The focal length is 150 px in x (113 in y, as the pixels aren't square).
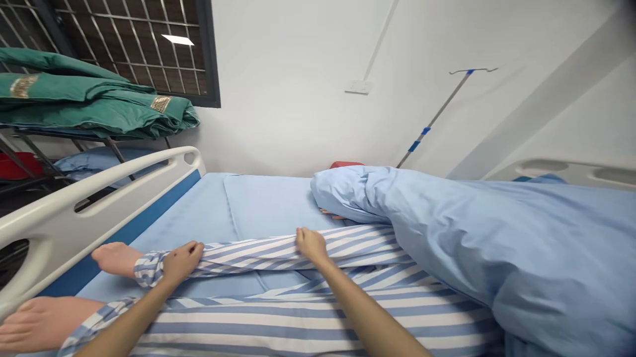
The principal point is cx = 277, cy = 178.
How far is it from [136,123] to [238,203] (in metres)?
0.731

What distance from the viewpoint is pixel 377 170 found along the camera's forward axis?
589mm

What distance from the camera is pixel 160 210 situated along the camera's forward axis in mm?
617

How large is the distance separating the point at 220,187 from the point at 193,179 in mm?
175

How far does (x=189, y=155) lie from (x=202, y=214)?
58.0cm

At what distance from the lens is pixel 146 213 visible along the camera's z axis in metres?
0.546

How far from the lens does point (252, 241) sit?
443mm

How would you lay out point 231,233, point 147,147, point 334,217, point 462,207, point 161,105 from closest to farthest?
point 462,207, point 231,233, point 334,217, point 161,105, point 147,147

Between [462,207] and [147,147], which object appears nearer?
[462,207]

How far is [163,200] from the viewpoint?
0.622 m

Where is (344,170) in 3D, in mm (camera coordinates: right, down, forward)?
(285, -44, 659)

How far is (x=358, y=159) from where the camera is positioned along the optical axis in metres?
1.345

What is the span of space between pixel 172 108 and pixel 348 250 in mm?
1256

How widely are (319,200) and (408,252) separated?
0.368m

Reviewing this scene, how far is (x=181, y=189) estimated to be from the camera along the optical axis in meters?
0.749

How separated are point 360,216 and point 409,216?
203 mm

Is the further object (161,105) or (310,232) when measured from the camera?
(161,105)

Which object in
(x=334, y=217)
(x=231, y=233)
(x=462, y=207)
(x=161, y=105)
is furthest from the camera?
(x=161, y=105)

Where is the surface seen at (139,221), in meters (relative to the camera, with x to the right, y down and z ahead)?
(-0.468, 0.193, 0.517)

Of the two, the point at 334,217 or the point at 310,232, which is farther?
the point at 334,217

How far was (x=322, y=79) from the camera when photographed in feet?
3.484

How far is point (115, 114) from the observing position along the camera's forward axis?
710 millimetres

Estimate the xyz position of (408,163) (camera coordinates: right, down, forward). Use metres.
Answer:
(1.076, -0.163, 1.276)
